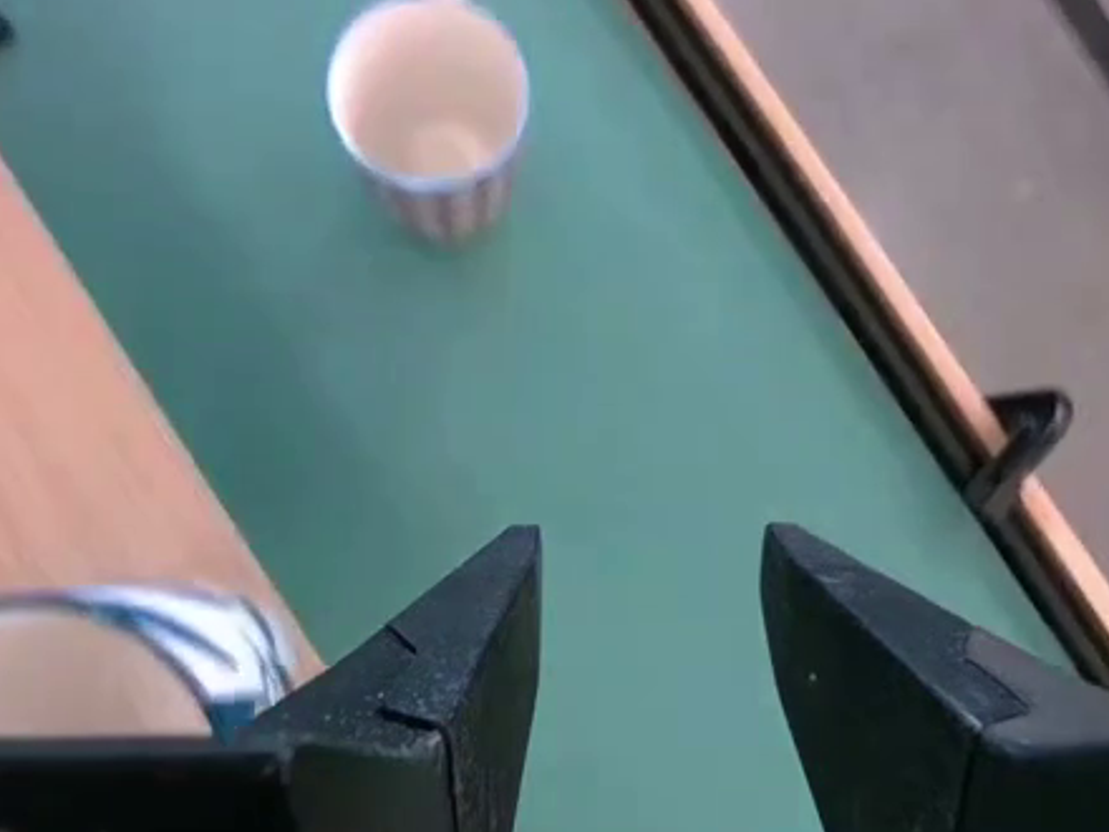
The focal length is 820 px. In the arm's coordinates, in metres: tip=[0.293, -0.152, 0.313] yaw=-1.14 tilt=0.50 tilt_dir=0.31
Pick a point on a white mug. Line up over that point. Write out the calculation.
White mug: at (427, 89)
Spot straight below the gripper: (573, 558)
Offset right in the picture ≈ -0.076 m
Offset up in the picture ≈ 0.224 m
Picture right, in the arm's axes = (cos(yaw), sin(yaw)) = (cos(-1.14), sin(-1.14)) = (0.418, -0.909)
Picture up, in the arm's axes = (-sin(yaw), cos(yaw)) = (0.909, 0.418)
Move = offset right × picture right + offset up × picture up = -0.076 × (0.418, -0.909) + 0.224 × (0.909, 0.418) = (0.172, 0.163) m
New position = tip + move = (0.293, -0.152) + (0.172, 0.163) = (0.465, 0.011) m
Distance to move = √(0.172² + 0.163²) = 0.237 m
Lined up before moving (within 0.02 m)? 0.237 ≥ 0.02, so no
